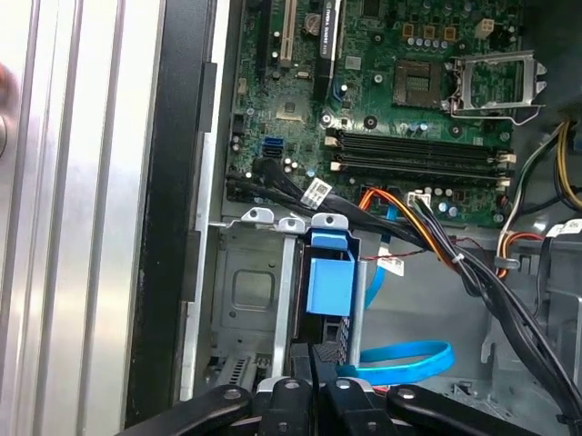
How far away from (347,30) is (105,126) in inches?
9.37

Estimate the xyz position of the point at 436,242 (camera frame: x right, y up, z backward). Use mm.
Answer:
(105, -14, -256)

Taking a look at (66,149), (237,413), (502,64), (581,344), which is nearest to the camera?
(237,413)

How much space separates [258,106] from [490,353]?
0.273 metres

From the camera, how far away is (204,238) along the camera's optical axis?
16.2 centimetres

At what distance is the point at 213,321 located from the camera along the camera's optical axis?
1.056 ft

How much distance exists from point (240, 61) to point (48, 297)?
27.8 centimetres

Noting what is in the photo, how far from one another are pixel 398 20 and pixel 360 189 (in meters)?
0.158

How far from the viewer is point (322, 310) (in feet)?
0.559

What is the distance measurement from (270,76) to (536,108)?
22.1cm

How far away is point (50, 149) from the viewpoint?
1.093ft

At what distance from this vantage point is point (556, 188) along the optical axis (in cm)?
28.9

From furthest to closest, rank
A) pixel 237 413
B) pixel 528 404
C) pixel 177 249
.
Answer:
pixel 528 404 → pixel 177 249 → pixel 237 413

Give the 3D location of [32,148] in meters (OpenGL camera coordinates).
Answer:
(-0.239, 0.069, -0.333)

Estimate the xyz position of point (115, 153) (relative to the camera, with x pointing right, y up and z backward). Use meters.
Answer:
(-0.162, 0.064, -0.334)

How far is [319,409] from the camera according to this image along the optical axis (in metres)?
0.118

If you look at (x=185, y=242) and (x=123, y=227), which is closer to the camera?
(x=185, y=242)

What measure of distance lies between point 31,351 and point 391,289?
336mm

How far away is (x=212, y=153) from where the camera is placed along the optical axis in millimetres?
162

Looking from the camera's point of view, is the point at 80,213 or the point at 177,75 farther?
the point at 80,213

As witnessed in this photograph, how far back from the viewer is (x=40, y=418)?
1.077 feet

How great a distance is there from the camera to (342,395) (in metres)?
0.106

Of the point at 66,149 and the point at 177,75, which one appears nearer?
the point at 177,75
